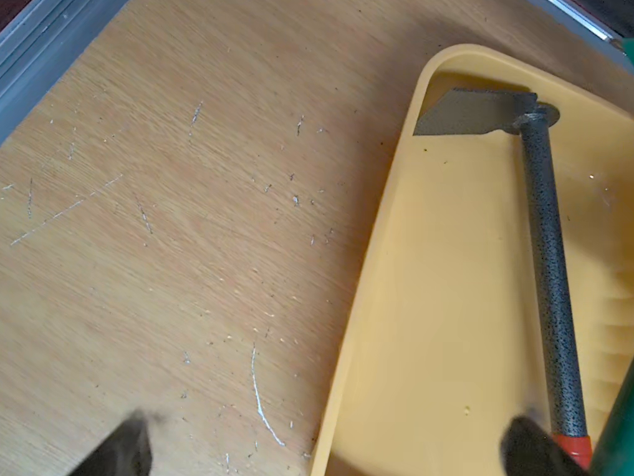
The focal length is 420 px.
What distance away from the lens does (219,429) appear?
0.303 meters

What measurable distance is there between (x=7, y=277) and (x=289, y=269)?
0.640 ft

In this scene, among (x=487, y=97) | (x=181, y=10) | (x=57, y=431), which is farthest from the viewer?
(x=181, y=10)

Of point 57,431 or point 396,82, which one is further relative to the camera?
point 396,82

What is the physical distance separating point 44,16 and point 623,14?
567 millimetres

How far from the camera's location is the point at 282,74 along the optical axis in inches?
13.90

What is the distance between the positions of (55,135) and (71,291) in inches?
4.35

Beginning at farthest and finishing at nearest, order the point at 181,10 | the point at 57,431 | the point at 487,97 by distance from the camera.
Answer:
the point at 181,10 > the point at 487,97 > the point at 57,431

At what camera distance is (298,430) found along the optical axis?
1.029ft

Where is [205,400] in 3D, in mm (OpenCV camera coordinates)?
(-78, 105, 304)

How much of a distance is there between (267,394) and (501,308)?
200 mm

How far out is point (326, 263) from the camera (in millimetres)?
334

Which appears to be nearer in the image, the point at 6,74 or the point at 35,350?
the point at 35,350

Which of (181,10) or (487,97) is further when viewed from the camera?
(181,10)

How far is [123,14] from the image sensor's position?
333mm

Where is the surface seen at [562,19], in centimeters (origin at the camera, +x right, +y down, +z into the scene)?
(26.4, -22.1, 43.5)

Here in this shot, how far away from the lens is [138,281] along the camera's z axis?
1.003 ft

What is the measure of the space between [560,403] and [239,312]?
0.763 ft

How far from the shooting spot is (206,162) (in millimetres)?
328

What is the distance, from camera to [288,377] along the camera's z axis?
317 mm

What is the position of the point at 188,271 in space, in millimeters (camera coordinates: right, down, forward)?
(-95, 22, 313)

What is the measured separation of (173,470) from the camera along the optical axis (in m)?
0.294

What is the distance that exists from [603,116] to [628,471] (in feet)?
0.833
